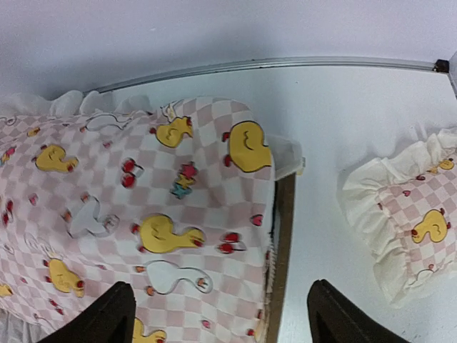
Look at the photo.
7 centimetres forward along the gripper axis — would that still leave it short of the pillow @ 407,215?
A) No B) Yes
B
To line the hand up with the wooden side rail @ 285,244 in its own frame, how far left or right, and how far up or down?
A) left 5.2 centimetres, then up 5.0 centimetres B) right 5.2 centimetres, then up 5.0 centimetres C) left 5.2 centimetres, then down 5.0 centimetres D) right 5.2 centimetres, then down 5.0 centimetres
D
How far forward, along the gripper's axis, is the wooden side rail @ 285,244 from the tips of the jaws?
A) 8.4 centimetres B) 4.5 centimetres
A
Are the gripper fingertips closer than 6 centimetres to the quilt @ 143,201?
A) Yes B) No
B
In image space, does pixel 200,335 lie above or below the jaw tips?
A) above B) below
B
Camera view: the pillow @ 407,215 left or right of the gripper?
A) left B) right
B
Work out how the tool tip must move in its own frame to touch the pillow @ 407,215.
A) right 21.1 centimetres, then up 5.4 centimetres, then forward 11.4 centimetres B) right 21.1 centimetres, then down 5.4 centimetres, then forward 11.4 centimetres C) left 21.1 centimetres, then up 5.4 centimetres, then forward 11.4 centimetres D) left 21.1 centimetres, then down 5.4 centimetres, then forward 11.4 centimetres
B
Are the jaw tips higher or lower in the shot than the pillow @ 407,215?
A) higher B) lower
B
